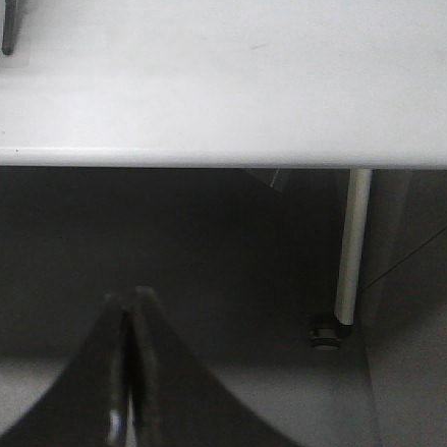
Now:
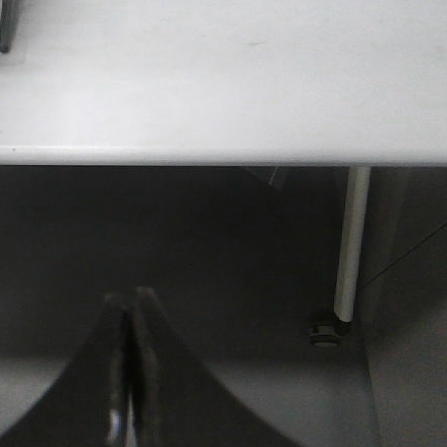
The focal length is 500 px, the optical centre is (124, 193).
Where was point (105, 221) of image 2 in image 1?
[106, 223]
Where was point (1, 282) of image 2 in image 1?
[2, 284]
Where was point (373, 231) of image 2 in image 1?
[373, 234]
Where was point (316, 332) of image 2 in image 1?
[316, 335]
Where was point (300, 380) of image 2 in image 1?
[301, 383]
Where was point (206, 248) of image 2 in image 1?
[206, 251]
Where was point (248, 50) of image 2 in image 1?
[250, 53]
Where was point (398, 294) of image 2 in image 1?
[399, 297]
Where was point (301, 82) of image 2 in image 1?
[303, 85]
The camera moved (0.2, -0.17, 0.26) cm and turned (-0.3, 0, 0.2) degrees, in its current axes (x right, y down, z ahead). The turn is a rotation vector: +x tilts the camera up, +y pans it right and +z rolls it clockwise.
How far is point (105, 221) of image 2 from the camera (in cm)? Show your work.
Match in image 1: (106, 223)
Lens distortion: small
Corrected for the turn = (106, 223) rotated by (0.3, 0, -0.2) degrees = (106, 220)
Disparity in x = 106 - 105 = 1 px, too small to triangulate
Estimated depth: about 119.5 cm
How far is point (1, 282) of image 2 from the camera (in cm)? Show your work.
Match in image 1: (2, 284)
Lens distortion: small
Corrected for the turn = (2, 284) rotated by (0.3, 0, -0.2) degrees = (2, 282)
Disparity in x = 2 - 1 = 1 px, too small to triangulate
Estimated depth: about 115.2 cm
